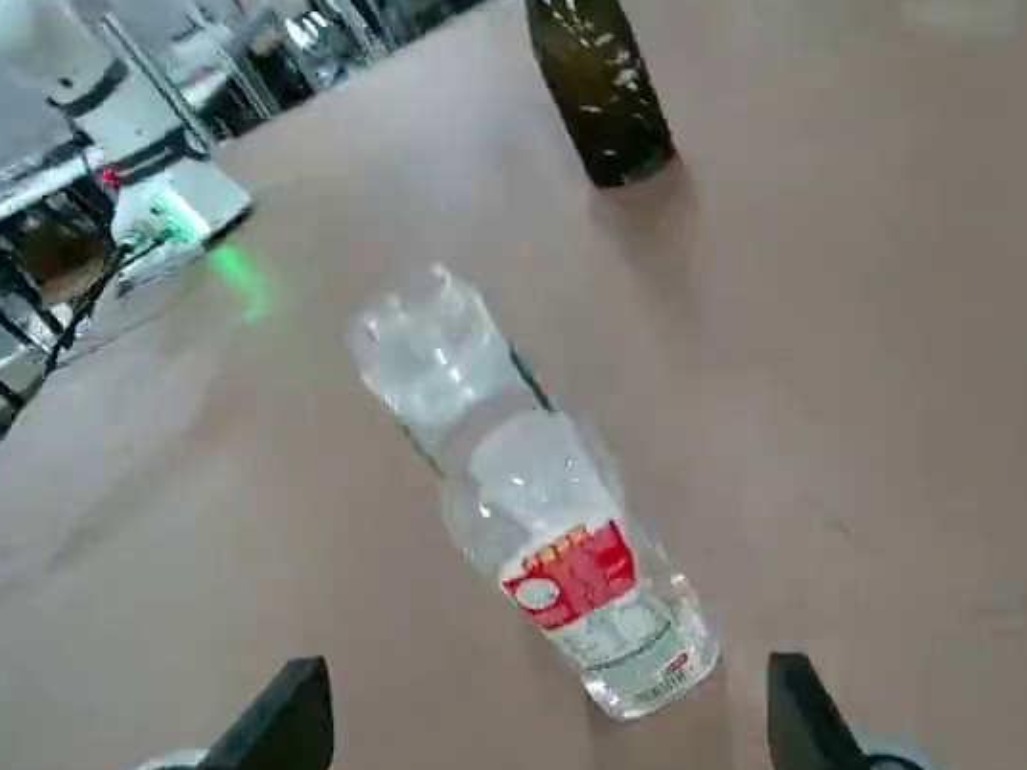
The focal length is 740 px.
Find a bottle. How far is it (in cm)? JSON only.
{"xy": [541, 520], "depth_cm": 21.6}
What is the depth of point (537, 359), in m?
0.53
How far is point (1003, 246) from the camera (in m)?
0.42
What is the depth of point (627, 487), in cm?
40.3
